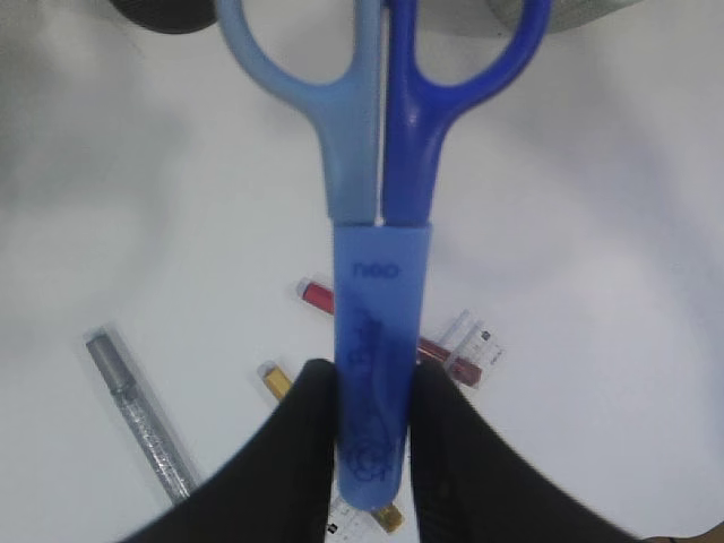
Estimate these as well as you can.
From where the picture was taken, the spot at pixel column 304, row 267 is about 343mm away.
Relative to the spot at pixel column 188, row 79, the spot at pixel column 525, row 151 is further back by 54mm.
Seen from the camera, the spot at pixel column 129, row 43 lies at a depth of 316mm.
Between the spot at pixel column 37, row 509 and the spot at pixel column 498, row 380, the distance is 284mm.
